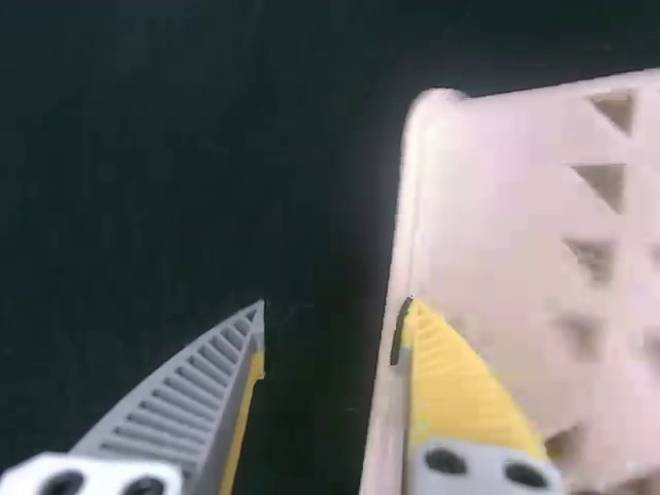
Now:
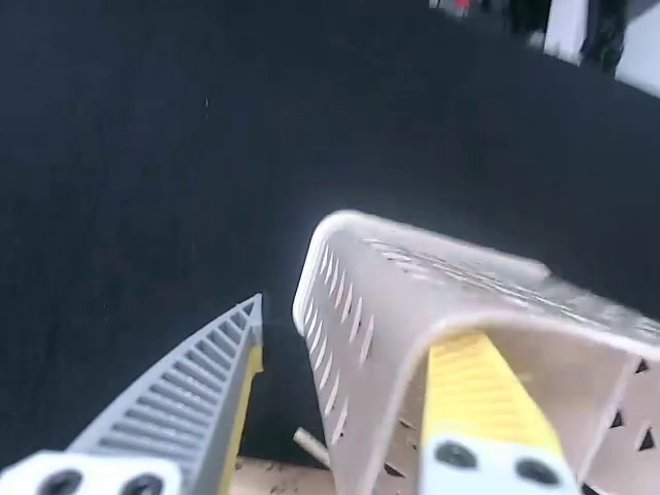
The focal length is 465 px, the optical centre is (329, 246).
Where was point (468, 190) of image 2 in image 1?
out of view
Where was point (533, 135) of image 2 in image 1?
out of view
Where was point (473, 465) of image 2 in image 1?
on the gripper
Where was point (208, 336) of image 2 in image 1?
on the gripper
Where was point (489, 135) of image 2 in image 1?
out of view
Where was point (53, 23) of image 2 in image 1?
out of view
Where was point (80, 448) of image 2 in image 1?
on the gripper
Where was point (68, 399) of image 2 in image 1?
hidden
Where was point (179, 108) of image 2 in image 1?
out of view
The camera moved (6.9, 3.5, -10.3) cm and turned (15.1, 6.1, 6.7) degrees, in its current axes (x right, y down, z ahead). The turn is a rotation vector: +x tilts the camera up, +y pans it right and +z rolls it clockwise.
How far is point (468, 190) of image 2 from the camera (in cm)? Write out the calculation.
Same point in image 1: out of view, so can't triangulate
Estimated depth ≈ 31.1 cm
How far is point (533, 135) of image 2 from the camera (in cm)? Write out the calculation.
Same point in image 1: out of view, so can't triangulate
Estimated depth ≈ 32.8 cm
